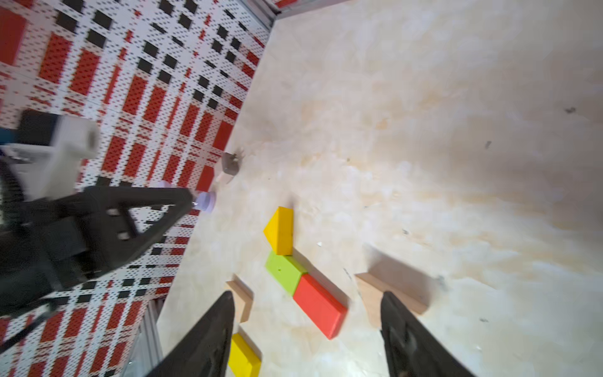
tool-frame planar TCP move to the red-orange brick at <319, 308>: right by 1.6 cm, down by 11.9 cm
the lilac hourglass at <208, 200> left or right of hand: left
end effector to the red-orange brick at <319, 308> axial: 8.2 cm
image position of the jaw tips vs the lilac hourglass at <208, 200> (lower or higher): lower
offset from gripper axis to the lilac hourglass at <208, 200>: left by 20.1 cm, down by 13.4 cm
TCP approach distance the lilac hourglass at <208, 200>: 31.7 cm
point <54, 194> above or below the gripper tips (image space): above
